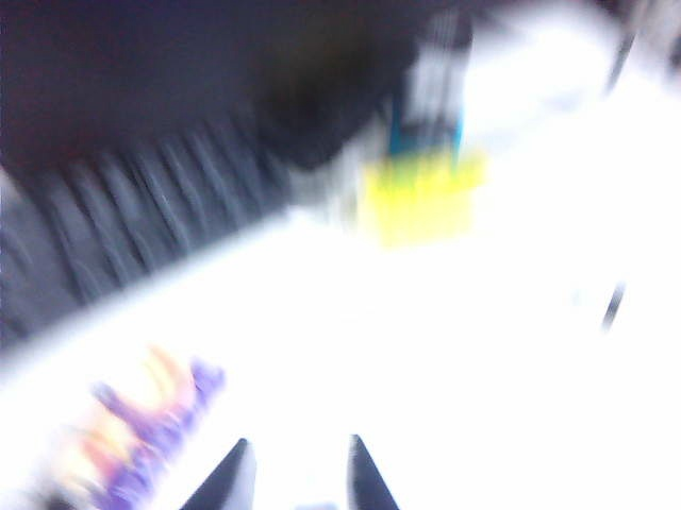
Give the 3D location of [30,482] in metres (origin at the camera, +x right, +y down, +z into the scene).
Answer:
(-0.182, 0.129, 0.274)

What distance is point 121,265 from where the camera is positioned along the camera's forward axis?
1.049 ft

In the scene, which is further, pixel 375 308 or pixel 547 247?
pixel 547 247

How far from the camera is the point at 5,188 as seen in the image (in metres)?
0.35

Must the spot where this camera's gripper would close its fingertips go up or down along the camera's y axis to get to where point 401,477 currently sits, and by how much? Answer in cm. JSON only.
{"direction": "down", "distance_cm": 9.3}

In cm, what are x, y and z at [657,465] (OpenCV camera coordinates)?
(18.4, 12.6, 28.9)

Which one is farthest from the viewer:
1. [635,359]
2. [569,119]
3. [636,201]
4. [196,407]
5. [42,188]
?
[569,119]

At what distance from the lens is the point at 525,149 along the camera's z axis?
1.318ft

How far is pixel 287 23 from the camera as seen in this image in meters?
0.26

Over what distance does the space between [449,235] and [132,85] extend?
0.20m

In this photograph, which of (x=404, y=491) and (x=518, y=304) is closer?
(x=404, y=491)

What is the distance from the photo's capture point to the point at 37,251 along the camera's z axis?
32.5 centimetres

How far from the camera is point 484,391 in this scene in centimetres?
30.9

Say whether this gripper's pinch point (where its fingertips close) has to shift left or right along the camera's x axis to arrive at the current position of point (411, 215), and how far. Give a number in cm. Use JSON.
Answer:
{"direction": "right", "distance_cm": 4.9}

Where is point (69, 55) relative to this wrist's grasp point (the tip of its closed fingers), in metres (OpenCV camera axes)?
(-0.118, -0.129, 0.125)

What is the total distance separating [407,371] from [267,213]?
14.4 centimetres

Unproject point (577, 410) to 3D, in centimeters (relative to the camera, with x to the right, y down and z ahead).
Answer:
(14.2, 9.7, 30.4)

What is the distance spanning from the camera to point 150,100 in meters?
0.26

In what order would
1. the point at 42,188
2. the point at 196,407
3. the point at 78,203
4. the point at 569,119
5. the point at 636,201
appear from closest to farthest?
1. the point at 42,188
2. the point at 196,407
3. the point at 78,203
4. the point at 636,201
5. the point at 569,119

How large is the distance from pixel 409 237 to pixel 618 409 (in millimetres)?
170

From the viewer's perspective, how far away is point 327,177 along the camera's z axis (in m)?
0.37

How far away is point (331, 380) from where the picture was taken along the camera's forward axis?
12.25 inches

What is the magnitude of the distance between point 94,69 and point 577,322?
32.4cm

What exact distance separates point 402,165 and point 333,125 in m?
0.07

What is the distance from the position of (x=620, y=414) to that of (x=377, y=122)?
0.893 feet

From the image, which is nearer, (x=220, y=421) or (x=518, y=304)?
(x=220, y=421)

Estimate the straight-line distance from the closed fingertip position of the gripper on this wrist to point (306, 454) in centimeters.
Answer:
21.2
